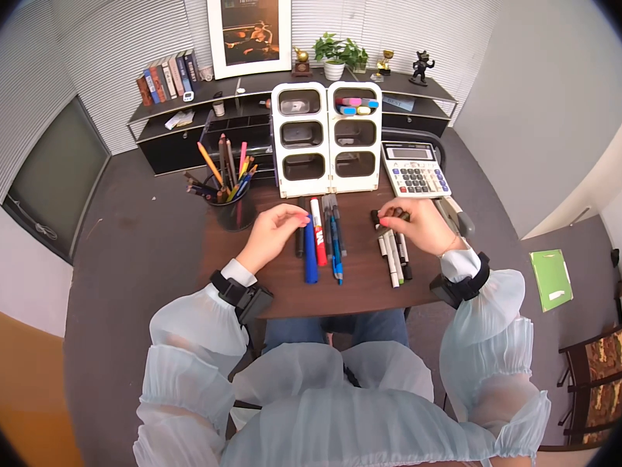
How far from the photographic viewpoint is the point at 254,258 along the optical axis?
0.346m

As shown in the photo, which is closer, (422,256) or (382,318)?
(422,256)

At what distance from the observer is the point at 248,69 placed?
117.4 cm

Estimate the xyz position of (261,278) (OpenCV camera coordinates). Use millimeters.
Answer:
(-89, 82, 423)

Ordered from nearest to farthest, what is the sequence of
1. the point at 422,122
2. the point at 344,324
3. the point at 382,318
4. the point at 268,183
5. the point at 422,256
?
the point at 422,256 → the point at 268,183 → the point at 382,318 → the point at 344,324 → the point at 422,122

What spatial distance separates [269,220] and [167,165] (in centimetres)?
142.8

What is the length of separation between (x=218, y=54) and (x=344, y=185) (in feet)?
4.240

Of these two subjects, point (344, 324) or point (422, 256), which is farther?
point (344, 324)

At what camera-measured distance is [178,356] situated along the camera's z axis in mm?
259

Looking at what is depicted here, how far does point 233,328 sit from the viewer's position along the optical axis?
0.323m

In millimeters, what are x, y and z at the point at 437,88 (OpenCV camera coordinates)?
(851, -962, 1214)

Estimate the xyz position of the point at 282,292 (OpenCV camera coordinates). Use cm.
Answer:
(-5.0, 10.2, 40.3)

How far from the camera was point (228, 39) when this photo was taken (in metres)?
1.006

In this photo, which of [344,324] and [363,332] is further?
[344,324]

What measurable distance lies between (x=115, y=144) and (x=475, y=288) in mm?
2431

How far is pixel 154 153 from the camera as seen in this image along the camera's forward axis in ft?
4.315

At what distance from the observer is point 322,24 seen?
3.443 feet

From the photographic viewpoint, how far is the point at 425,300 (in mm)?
401

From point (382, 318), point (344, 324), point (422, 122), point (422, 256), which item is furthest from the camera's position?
point (422, 122)

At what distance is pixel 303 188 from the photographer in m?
0.483

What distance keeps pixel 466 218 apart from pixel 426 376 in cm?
39.5

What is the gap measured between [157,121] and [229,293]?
4.760ft

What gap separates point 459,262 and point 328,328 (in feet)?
2.082
